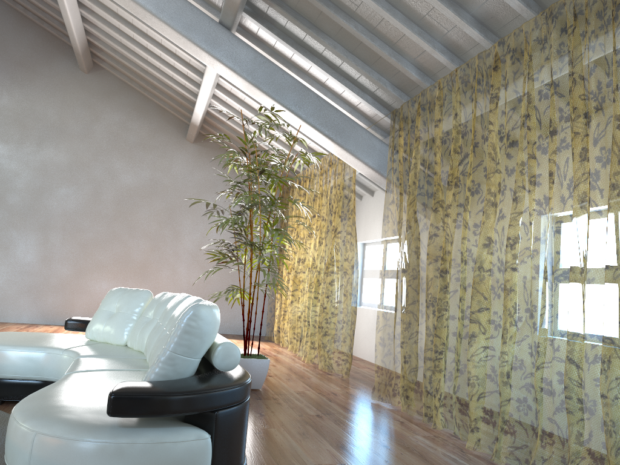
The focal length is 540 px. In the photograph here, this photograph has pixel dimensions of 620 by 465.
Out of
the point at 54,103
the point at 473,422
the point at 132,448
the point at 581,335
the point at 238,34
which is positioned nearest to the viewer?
the point at 132,448

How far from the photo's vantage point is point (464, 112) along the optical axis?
9436mm

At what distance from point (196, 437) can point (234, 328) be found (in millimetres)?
7447

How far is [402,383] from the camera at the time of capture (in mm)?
12159

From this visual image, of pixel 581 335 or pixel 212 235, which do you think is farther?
pixel 581 335

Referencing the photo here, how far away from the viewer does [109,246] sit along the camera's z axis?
28.6 feet

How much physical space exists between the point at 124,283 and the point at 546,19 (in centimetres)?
745

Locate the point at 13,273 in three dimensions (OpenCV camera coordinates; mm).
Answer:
(-4573, 631, 8285)

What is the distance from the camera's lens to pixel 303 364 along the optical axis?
6.25 m

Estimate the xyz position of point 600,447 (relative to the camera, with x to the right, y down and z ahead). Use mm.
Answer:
(3672, 2717, 6776)

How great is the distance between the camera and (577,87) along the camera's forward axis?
1131cm

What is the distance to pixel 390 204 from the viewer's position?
12.1 meters

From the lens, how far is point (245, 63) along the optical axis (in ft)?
16.2

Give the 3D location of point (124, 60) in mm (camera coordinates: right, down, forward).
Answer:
(-2731, -2526, 7902)

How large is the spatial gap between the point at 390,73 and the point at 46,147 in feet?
20.5

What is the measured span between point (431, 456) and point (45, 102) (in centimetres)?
815

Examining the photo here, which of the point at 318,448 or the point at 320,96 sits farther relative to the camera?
the point at 320,96

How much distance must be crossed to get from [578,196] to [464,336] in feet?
13.0

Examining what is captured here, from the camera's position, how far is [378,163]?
17.2ft

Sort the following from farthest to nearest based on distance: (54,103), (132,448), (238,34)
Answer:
1. (54,103)
2. (238,34)
3. (132,448)

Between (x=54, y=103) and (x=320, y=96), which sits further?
(x=54, y=103)

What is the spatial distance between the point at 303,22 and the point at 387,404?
3.30 meters

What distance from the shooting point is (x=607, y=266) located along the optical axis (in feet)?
33.2
